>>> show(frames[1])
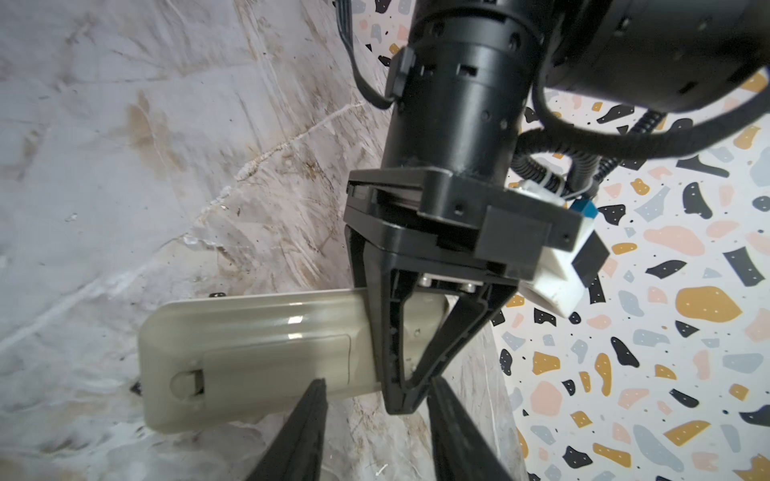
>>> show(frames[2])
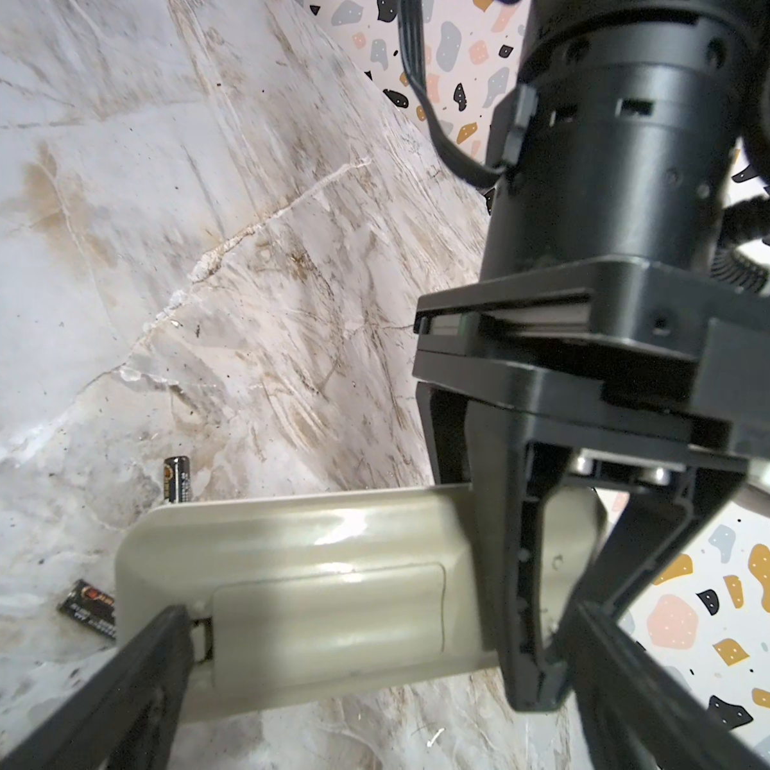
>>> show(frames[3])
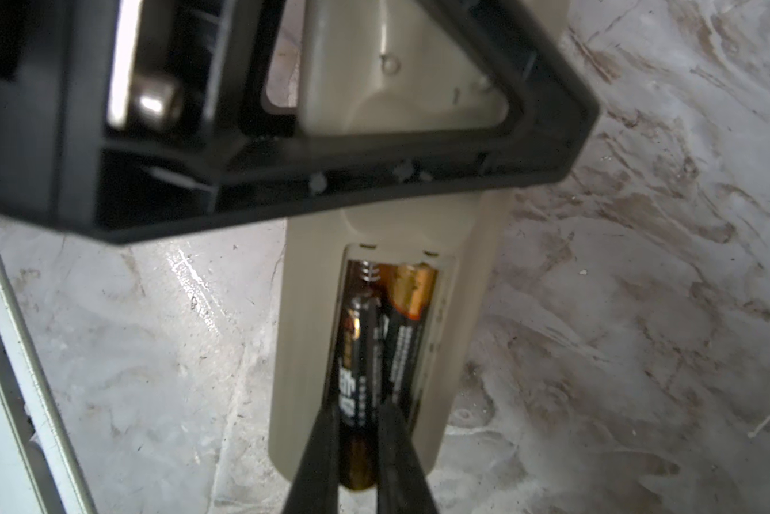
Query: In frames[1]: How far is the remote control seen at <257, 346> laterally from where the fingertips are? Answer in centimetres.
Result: left by 4.5cm
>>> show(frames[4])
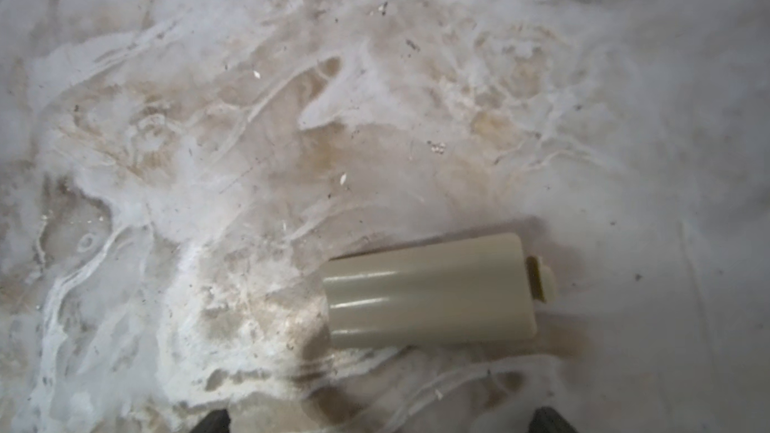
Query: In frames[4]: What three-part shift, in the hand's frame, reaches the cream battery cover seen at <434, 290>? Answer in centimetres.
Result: right by 1.5cm, up by 2.7cm, forward by 1.7cm
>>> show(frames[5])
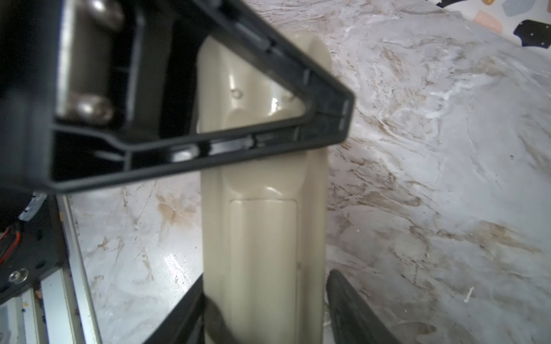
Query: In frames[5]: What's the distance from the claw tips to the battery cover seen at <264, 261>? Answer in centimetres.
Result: 3.7cm
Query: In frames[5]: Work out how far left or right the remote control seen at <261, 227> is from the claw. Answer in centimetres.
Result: left by 0.2cm
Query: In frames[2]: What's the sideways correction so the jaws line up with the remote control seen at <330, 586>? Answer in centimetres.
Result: left by 1.1cm
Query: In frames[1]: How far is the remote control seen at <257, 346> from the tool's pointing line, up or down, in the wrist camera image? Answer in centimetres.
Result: up by 0.6cm
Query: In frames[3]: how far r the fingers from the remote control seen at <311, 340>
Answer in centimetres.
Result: 2.3cm
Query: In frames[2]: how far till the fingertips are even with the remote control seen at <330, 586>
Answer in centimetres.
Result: 0.9cm
